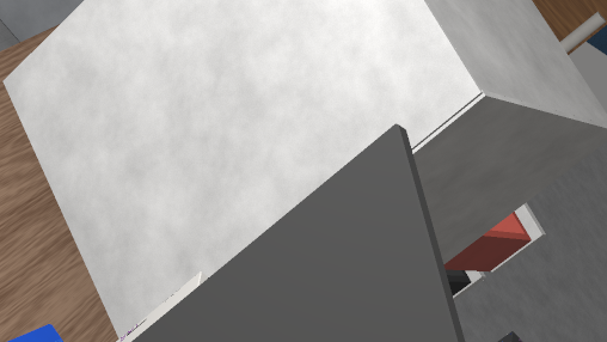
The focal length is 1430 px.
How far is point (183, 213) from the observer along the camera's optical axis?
1266 millimetres

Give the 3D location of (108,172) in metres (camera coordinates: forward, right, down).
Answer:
(1.322, -0.180, 0.002)

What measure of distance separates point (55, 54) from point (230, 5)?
0.21 metres

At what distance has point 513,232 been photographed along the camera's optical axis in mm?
1535

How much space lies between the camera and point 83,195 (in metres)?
1.34

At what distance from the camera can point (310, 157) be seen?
1193 millimetres

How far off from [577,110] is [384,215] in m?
0.59

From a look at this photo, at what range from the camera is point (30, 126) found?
4.542 ft

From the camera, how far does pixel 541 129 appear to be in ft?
4.03

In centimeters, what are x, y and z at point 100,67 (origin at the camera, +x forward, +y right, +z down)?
(133.8, -18.9, -9.7)

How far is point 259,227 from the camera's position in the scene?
121.7cm

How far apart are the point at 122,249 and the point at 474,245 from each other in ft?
1.22

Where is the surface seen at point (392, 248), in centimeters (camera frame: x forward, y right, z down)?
(70.3, 4.4, 3.8)

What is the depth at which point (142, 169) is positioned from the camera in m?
1.30

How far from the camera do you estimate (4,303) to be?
3.976 ft
